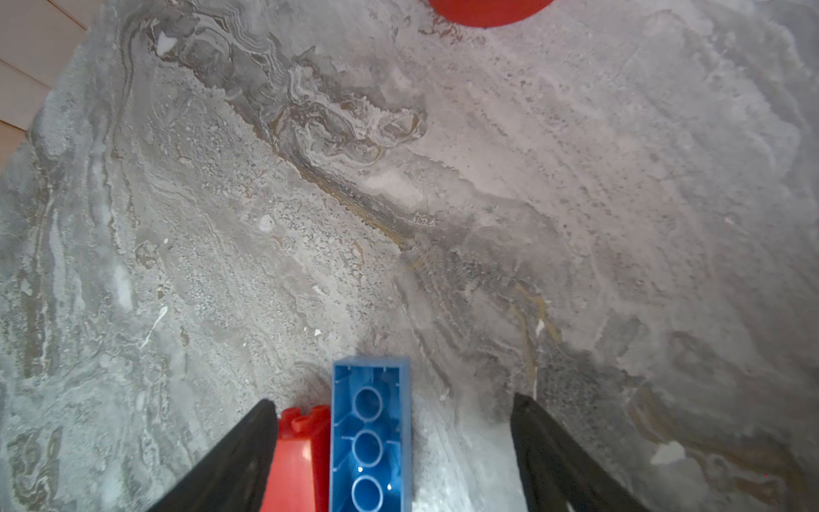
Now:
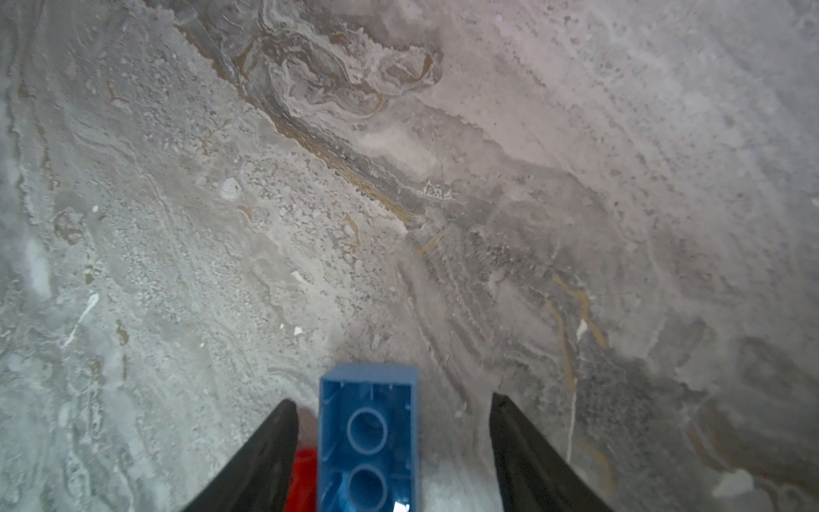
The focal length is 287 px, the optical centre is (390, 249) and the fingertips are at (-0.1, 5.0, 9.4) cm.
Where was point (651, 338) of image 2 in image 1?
[596, 334]
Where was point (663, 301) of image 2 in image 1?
[605, 303]
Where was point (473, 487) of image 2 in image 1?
[455, 457]
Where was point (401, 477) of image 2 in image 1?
[394, 439]
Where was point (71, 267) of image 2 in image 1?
[147, 286]
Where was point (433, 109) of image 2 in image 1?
[420, 157]
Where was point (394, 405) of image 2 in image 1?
[388, 383]
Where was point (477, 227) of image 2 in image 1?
[455, 247]
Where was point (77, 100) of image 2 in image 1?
[153, 159]
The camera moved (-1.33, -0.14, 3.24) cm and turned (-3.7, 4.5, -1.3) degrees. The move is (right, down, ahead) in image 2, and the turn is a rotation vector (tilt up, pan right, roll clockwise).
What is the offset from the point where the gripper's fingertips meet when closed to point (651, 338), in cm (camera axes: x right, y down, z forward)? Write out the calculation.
In image 1: (596, 334)
Lens distortion: small
Without the rotation = (596, 334) rotated by (3.7, -4.5, 1.3) degrees = (559, 315)
Disparity in x = 559 - 651 = -92 px
Pixels from centre = 559 - 390 = 169 px
Depth = (focal length * move right - pixels from centre * move ahead) / disparity = (287 * (-1.33) - 169 * 3.24) / (-92) = (-381.71 - 547.56) / (-92) = -929.27 / (-92) = 10.1 cm
Right of the camera = (x - centre x) * depth / focal length = (651 - 390) * 10.1 / 287 = 9.2 cm
Down from the camera = (y - centre y) * depth / focal length = (338 - 249) * 10.1 / 287 = 3.1 cm
From the fingertips = (right, down, depth) - fingertips = (9.2, 3.1, 10.1) - (-0.1, 5.0, 9.4) = (9.3, -1.9, 0.7) cm
Would the fingertips close on that exact spot? no
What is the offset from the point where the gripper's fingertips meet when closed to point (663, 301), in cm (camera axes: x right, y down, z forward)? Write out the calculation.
In image 1: (605, 303)
Lens distortion: small
Without the rotation = (605, 303) rotated by (3.7, -4.5, 1.3) degrees = (569, 286)
Disparity in x = 569 - 663 = -94 px
Pixels from centre = 569 - 390 = 179 px
Depth = (focal length * move right - pixels from centre * move ahead) / disparity = (287 * (-1.33) - 179 * 3.24) / (-94) = (-381.71 - 579.96) / (-94) = -961.67 / (-94) = 10.2 cm
Right of the camera ~ 9.8 cm
Down from the camera ~ 1.7 cm
From the fingertips = (right, down, depth) - fingertips = (9.8, 1.7, 10.2) - (-0.1, 5.0, 9.4) = (9.9, -3.3, 0.8) cm
Would the fingertips close on that exact spot? no
